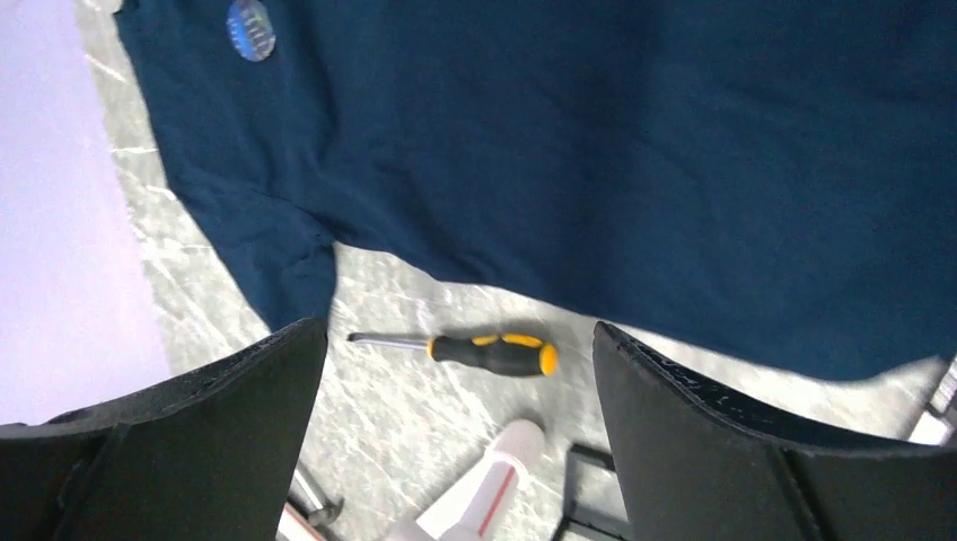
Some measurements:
Sharing only one half of the picture, right or left, which half would mostly show the brooch?
[A] left
[B] right
A
If the gripper moves right in the camera's view, relative to the brooch is it heading toward it or away from it?
[A] away from it
[B] toward it
A
